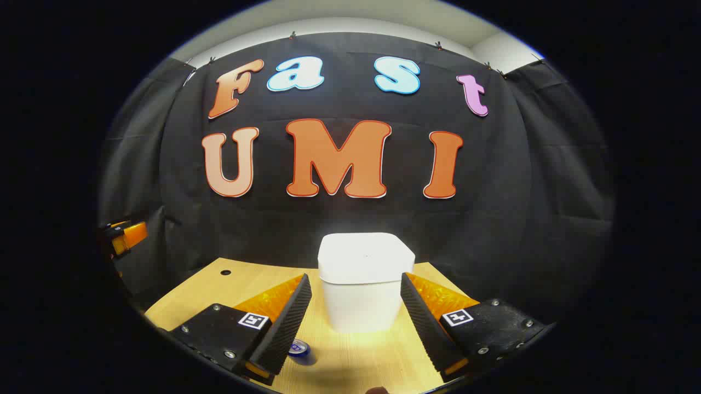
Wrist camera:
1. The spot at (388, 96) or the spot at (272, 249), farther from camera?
spot at (272, 249)
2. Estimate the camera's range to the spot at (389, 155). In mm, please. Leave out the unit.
580
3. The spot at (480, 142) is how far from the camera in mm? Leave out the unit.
589
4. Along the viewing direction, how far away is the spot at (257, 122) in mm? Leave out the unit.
496
